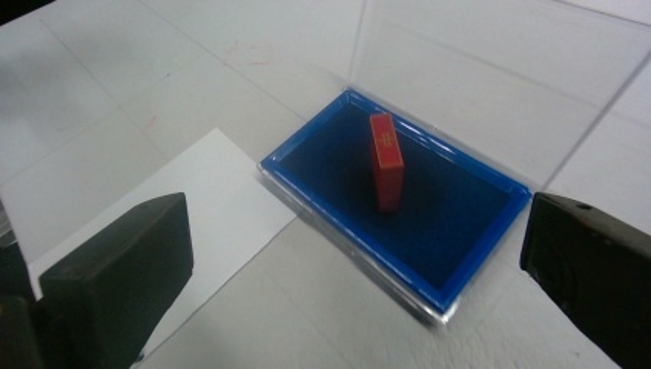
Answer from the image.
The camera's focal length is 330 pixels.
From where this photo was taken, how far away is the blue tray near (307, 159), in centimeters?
About 20.6 cm from the camera.
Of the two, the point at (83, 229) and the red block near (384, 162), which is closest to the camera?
The nearer one is the red block near (384, 162).
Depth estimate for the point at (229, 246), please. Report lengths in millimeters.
It's roughly 200 mm from the lens.
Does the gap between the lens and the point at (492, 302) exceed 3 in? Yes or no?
yes
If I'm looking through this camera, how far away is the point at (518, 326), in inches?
Depth: 6.2 in.
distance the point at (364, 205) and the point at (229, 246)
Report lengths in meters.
The distance is about 0.085 m.
